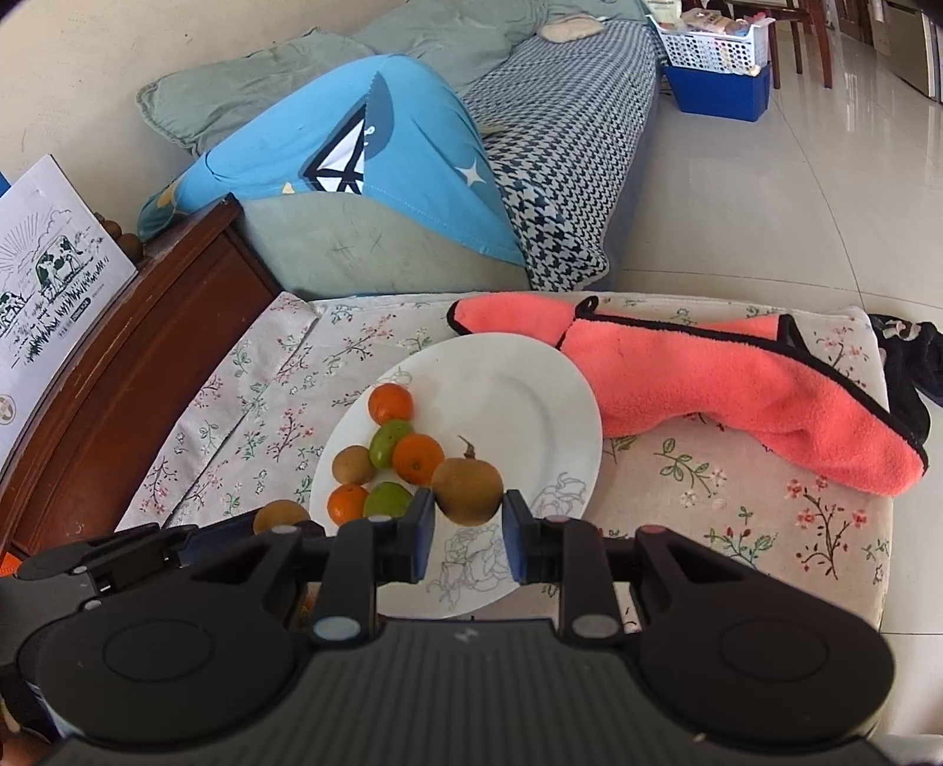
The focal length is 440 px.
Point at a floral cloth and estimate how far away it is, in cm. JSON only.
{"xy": [247, 442], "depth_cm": 39.7}
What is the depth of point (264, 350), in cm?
46.1
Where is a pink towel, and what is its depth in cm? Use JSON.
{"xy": [748, 373], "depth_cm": 19.3}
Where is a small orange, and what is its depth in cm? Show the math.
Position in the image: (417, 453)
Opposite edges: (404, 479), (429, 436)
Size in pixels = √((429 - 404)² + (479 - 436)²) = 50 px
Real size ≈ 3.1 cm
Depth = focal length · real size / size in pixels = 440 · 3.1 / 50 = 27.3 cm
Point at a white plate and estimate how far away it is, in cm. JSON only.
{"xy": [512, 395], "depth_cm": 29.1}
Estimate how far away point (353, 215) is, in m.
0.39
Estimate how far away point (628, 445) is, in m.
0.25
